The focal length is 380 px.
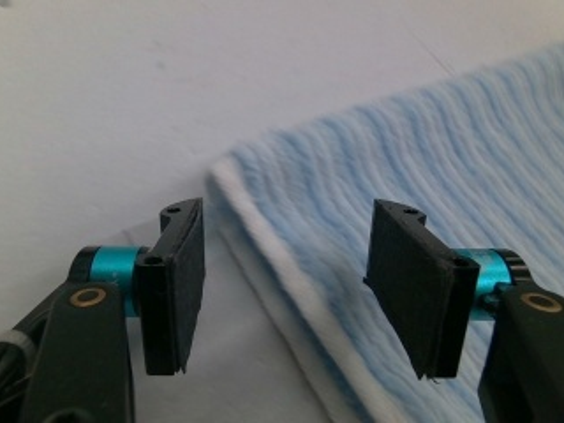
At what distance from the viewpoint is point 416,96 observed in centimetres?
18.4

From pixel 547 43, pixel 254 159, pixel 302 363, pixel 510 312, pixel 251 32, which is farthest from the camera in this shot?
pixel 547 43

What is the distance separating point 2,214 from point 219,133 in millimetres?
71

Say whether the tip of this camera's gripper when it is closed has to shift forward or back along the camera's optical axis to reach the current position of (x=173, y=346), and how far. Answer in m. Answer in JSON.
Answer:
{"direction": "back", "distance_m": 0.045}

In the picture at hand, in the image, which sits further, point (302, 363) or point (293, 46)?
point (293, 46)

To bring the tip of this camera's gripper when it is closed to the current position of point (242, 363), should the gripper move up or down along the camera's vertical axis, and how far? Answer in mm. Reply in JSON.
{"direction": "down", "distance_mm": 33}

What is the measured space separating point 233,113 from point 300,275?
66mm

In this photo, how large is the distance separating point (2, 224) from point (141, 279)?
5.6cm

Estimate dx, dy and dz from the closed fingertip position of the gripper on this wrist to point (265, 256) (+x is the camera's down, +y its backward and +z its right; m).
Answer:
(0.006, -0.003, -0.005)

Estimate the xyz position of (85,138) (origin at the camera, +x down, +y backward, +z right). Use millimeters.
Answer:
(-23, -114, -61)

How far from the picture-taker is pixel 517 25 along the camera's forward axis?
27.8 cm

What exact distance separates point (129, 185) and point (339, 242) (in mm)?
65

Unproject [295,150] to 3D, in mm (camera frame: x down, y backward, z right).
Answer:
(-22, -138, 4)

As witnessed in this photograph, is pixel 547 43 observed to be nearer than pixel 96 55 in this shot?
No

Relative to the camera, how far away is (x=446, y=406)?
9.9cm

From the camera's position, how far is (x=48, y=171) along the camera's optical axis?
105mm

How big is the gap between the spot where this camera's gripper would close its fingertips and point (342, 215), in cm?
2.1

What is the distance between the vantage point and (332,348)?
110 millimetres

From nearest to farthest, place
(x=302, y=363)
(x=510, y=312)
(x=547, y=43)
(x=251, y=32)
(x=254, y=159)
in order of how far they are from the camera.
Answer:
(x=510, y=312) → (x=302, y=363) → (x=254, y=159) → (x=251, y=32) → (x=547, y=43)

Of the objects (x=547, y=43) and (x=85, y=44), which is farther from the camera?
(x=547, y=43)

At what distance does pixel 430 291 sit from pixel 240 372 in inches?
2.10

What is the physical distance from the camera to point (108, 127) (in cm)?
11.9

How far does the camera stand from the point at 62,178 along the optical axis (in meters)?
0.105

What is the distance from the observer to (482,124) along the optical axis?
7.62 inches

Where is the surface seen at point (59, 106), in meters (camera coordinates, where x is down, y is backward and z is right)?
(-0.033, -0.116, -0.071)

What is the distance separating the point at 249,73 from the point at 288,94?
0.018 metres

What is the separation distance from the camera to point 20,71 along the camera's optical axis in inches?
4.59
